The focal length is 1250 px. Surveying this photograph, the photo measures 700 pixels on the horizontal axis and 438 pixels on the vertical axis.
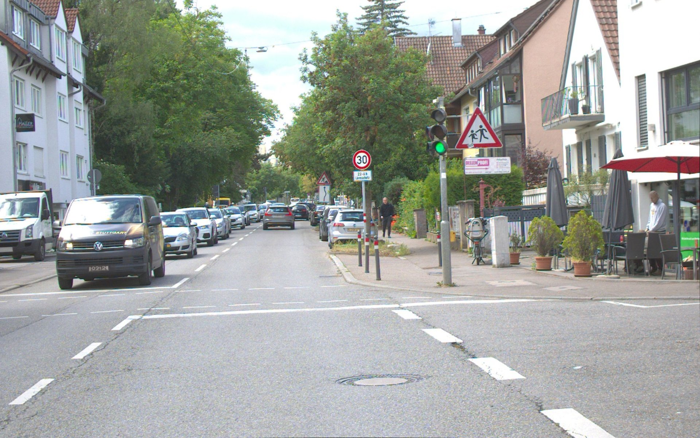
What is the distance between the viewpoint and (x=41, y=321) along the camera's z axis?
60.8ft

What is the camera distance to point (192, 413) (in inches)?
373

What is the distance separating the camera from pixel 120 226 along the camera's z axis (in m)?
26.0

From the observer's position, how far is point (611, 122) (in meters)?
40.2

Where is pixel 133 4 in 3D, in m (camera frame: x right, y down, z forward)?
(-12.69, -12.40, 74.24)

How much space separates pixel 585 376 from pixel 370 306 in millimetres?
8660

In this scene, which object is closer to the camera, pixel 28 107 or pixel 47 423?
pixel 47 423

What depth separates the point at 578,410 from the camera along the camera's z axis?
363 inches

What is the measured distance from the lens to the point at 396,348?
1343cm

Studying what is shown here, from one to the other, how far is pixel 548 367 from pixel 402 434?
133 inches

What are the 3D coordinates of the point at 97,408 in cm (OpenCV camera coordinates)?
(-193, 148, 960)

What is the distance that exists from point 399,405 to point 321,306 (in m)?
9.86

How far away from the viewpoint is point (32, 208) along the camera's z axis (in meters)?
42.8

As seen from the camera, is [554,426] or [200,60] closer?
[554,426]

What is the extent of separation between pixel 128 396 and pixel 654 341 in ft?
19.0

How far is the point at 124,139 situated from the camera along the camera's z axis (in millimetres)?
74436

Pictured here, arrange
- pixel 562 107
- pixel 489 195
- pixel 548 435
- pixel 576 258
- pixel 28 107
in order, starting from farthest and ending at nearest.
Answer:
1. pixel 28 107
2. pixel 562 107
3. pixel 489 195
4. pixel 576 258
5. pixel 548 435

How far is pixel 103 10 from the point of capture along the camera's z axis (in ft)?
230

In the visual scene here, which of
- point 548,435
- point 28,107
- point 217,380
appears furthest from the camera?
point 28,107

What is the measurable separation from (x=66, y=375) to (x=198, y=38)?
67.6 metres

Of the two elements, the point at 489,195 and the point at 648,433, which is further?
the point at 489,195

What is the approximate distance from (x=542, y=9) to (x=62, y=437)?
49616mm

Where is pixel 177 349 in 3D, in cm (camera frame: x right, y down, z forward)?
(-189, 150, 1392)
